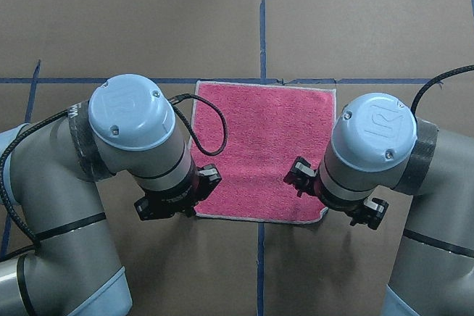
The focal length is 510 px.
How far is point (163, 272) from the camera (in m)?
0.782
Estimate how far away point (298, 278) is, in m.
0.777
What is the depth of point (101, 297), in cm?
50.0
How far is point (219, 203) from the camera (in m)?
0.817
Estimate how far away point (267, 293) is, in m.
0.769
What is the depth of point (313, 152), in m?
0.849
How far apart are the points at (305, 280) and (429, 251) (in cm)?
31.6
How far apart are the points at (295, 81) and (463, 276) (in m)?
0.489
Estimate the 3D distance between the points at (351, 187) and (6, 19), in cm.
73.8
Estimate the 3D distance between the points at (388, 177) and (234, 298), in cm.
36.7
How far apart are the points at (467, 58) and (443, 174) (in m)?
0.500
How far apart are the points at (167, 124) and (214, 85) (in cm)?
38.3
